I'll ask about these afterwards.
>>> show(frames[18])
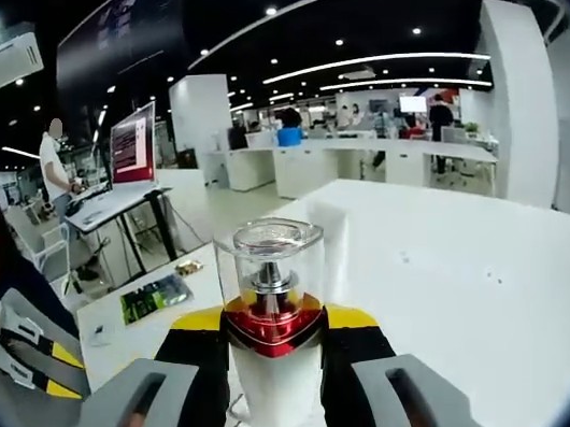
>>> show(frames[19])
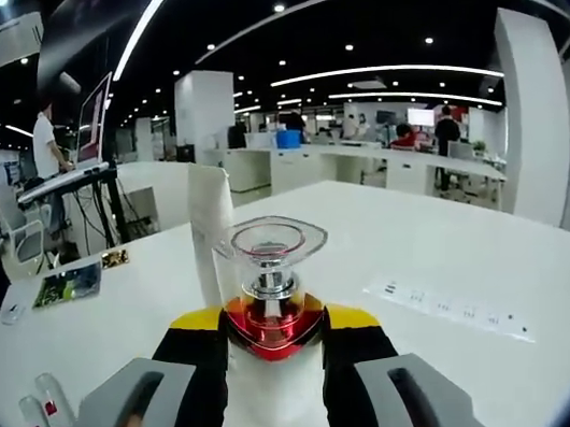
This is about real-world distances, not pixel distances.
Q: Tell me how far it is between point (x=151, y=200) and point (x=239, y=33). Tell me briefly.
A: The distance from point (x=151, y=200) to point (x=239, y=33) is 2.9 m.
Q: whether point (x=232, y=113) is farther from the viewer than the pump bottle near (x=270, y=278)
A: Yes.
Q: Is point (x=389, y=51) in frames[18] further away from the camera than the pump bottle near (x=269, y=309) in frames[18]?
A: Yes.
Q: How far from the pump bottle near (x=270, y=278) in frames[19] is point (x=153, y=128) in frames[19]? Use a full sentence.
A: In the real scene, point (x=153, y=128) in frames[19] and the pump bottle near (x=270, y=278) in frames[19] are separated by 5.9 m, point to point.
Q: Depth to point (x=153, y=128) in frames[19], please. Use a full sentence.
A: The image puts point (x=153, y=128) in frames[19] at a depth of 4.6 m.
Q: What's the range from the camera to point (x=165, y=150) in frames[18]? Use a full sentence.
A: In camera coordinates, point (x=165, y=150) in frames[18] has a depth of 4.8 m.
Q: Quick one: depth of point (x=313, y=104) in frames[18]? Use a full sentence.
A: In camera coordinates, point (x=313, y=104) in frames[18] has a depth of 5.3 m.
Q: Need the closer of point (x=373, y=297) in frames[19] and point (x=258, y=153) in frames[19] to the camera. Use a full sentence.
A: Depth-wise, of point (x=373, y=297) in frames[19] and point (x=258, y=153) in frames[19], the nearer is point (x=373, y=297) in frames[19].
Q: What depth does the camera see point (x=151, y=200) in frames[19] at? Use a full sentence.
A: From where the picture was taken, point (x=151, y=200) in frames[19] is about 1.8 m away.
